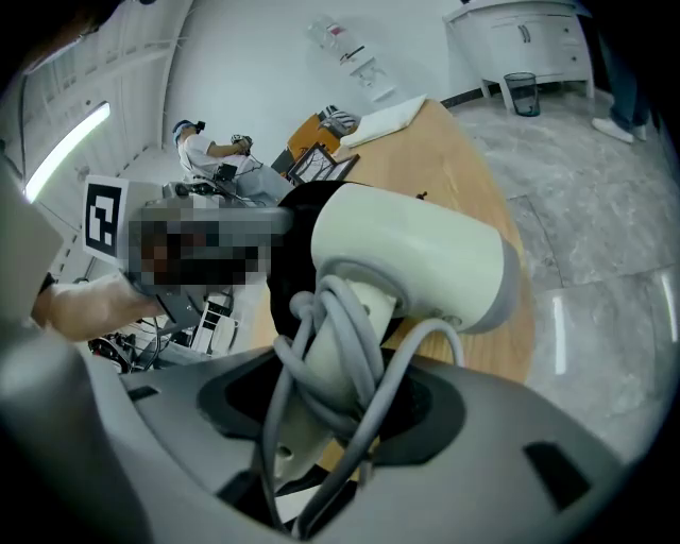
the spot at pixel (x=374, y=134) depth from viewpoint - 376 millimetres
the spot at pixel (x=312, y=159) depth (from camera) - 444 millimetres
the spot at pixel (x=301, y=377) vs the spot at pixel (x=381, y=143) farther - the spot at pixel (x=381, y=143)
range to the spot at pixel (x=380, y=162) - 307 millimetres
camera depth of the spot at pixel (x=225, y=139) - 1508 millimetres
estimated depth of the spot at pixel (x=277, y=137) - 1511 millimetres
